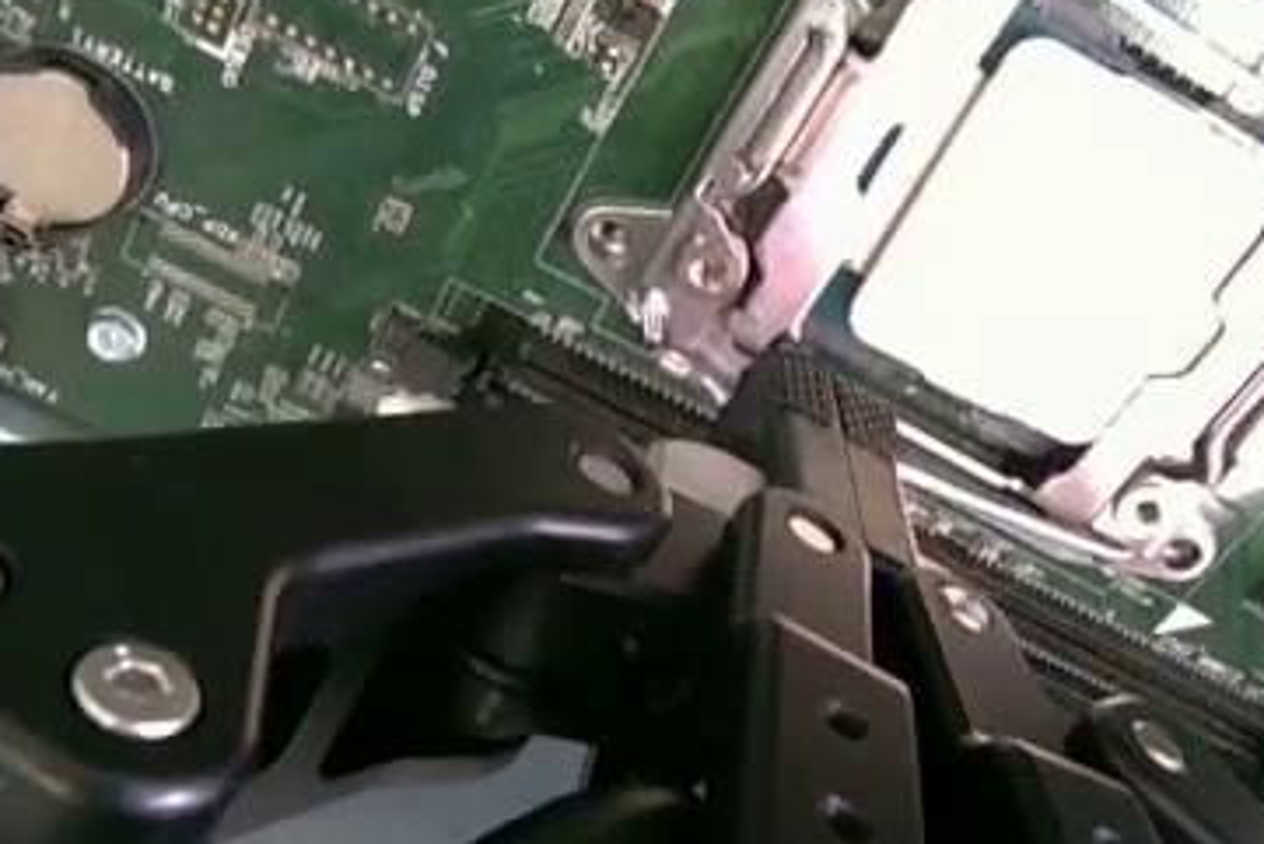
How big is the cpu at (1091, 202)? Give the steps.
Physical size ≈ 4.3 cm
Edges: (982, 404), (1152, 90)
Size in the image = sqrt((1152 - 982)^2 + (404 - 90)^2) = 357 px
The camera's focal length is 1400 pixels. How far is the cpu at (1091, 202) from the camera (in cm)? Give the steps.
Distance = focal length * physical size / size in the image = 1400 * 4.3 / 357 = 16.9 cm
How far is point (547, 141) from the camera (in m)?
0.173
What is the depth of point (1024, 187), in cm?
16.5
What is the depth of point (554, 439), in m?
0.113
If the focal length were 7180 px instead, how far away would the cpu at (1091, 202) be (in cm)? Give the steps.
Distance = focal length * physical size / size in the image = 7180 * 4.3 / 357 = 86.5 cm
